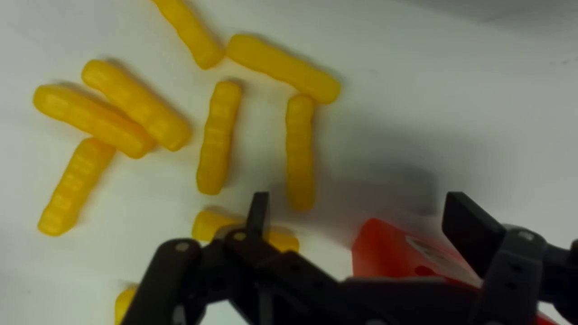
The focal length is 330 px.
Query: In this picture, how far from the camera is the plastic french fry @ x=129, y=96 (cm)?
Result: 14.9 centimetres.
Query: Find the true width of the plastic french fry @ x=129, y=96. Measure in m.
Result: 0.015 metres.
